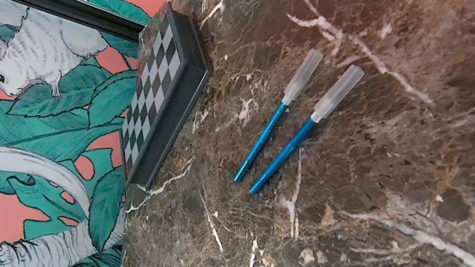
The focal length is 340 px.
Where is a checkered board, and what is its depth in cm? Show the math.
Location: (164, 93)
Endpoints: (145, 189), (185, 15)
Size in pixels = sqrt((185 - 145)**2 + (189 - 15)**2) = 179 px
Actual size ~ 26.2 cm
Distance = focal length * actual size / size in pixels = 340 * 26.2 / 179 = 49.8 cm
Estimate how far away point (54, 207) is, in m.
0.650
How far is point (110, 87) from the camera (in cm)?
72.1
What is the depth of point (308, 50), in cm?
28.8
